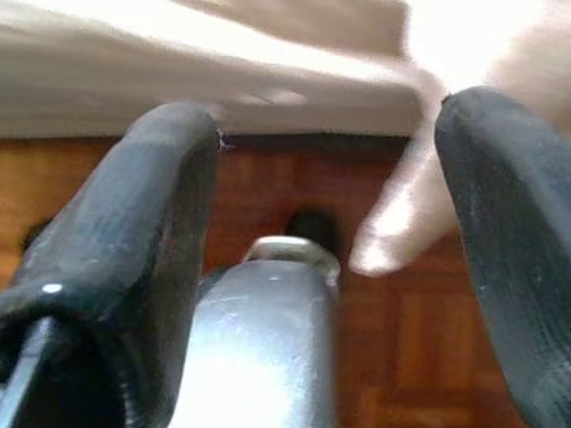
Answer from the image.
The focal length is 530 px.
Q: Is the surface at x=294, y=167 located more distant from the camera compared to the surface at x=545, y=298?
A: Yep
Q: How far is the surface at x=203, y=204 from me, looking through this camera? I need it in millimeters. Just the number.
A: 85
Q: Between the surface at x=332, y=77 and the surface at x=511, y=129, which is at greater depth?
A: surface at x=332, y=77
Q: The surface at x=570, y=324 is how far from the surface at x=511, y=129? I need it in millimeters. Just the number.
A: 28
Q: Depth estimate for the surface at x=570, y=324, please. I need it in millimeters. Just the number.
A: 59
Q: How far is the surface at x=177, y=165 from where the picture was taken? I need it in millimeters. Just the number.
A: 71
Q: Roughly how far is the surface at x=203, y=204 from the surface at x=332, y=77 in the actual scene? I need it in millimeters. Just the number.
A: 211
